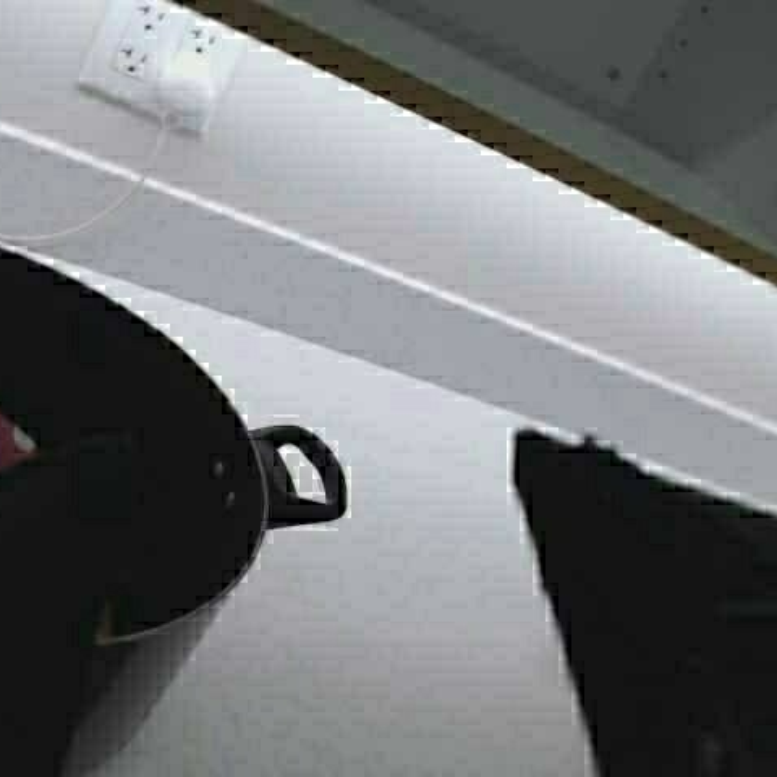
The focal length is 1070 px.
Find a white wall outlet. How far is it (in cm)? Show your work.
Pixel: (161, 57)
Edge pixels: (97, 32), (225, 87)
Apparent size = sqrt((225 - 97)**2 + (87 - 32)**2) = 139 px
Real size ~ 10.0 cm
Distance = focal length * real size / apparent size = 1070 * 10.0 / 139 = 77.0 cm
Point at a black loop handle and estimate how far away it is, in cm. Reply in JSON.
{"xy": [290, 510], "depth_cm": 53.6}
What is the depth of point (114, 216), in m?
0.838
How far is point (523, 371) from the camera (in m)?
1.046
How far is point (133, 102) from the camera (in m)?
0.793
